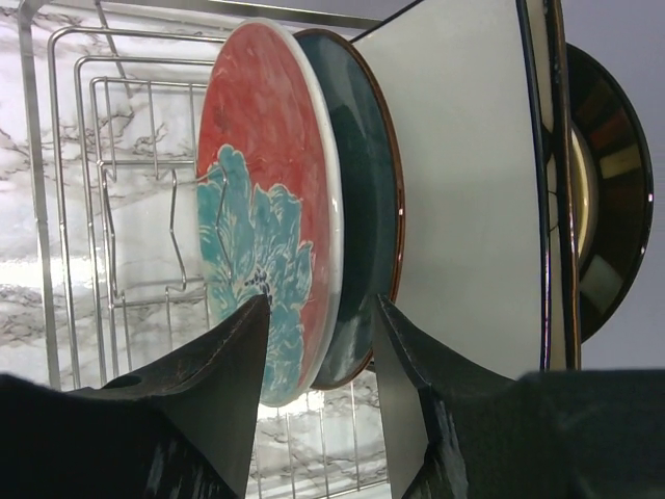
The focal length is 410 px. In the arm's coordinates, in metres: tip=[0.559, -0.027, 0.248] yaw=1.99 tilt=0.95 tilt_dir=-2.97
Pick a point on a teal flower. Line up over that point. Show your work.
Teal flower: at (266, 260)
Spot straight below the gripper: (271, 291)
Error right in the picture ≈ 0.000 m
Error up in the picture ≈ 0.019 m
Picture right, in the arm's axes = (cos(yaw), sin(yaw)) = (cos(1.99), sin(1.99)) = (-0.407, 0.913)
Picture up, in the arm's axes = (-sin(yaw), cos(yaw)) = (-0.913, -0.407)
Move = error right * picture right + error up * picture up = 0.000 * (-0.407, 0.913) + 0.019 * (-0.913, -0.407) = (-0.017, -0.008) m
New position = tip + move = (0.559, -0.027) + (-0.017, -0.008) = (0.542, -0.035) m
Length of the move = sqrt((-0.017)^2 + (-0.008)^2) = 0.019 m
Already lined up (within 0.02 m)? 0.019 < 0.02, so yes
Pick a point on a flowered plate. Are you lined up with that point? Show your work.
Flowered plate: at (268, 189)
Spot straight below the gripper: (271, 291)
Error right in the picture ≈ -0.001 m
Error up in the picture ≈ 0.062 m
Picture right, in the arm's axes = (cos(yaw), sin(yaw)) = (cos(1.99), sin(1.99)) = (-0.407, 0.913)
Picture up, in the arm's axes = (-sin(yaw), cos(yaw)) = (-0.913, -0.407)
Move = error right * picture right + error up * picture up = -0.001 * (-0.407, 0.913) + 0.062 * (-0.913, -0.407) = (-0.056, -0.026) m
New position = tip + move = (0.559, -0.027) + (-0.056, -0.026) = (0.503, -0.053) m
Length of the move = sqrt((-0.056)^2 + (-0.026)^2) = 0.062 m
Lined up (within 0.02 m)? 0.062 >= 0.02, so no
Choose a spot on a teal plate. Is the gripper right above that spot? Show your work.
Teal plate: at (372, 186)
Spot straight below the gripper: (271, 291)
Error right in the picture ≈ 0.032 m
Error up in the picture ≈ 0.050 m
Picture right, in the arm's axes = (cos(yaw), sin(yaw)) = (cos(1.99), sin(1.99)) = (-0.407, 0.913)
Picture up, in the arm's axes = (-sin(yaw), cos(yaw)) = (-0.913, -0.407)
Move = error right * picture right + error up * picture up = 0.032 * (-0.407, 0.913) + 0.050 * (-0.913, -0.407) = (-0.059, 0.009) m
New position = tip + move = (0.559, -0.027) + (-0.059, 0.009) = (0.500, -0.018) m
Length of the move = sqrt((-0.059)^2 + 0.009^2) = 0.060 m
Lined up (within 0.02 m)? 0.060 >= 0.02, so no
